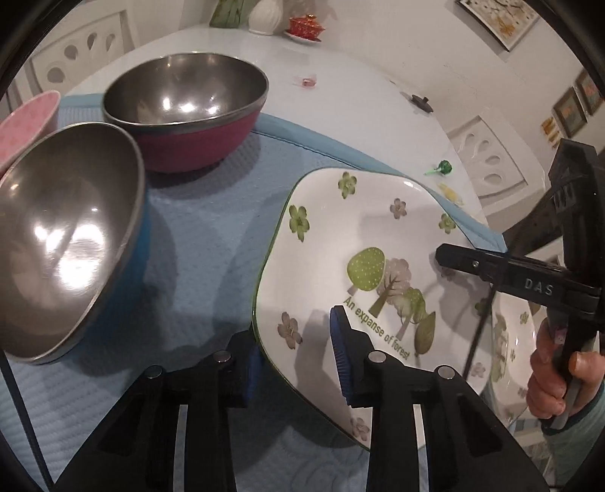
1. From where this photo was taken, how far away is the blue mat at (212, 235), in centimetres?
13.8 centimetres
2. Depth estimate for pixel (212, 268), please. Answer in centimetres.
13.0 centimetres
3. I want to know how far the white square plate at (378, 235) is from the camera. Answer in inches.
6.7 inches
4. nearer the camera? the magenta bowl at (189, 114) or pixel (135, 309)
Pixel (135, 309)
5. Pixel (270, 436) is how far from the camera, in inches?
3.9 inches
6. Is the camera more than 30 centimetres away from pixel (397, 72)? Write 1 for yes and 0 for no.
1
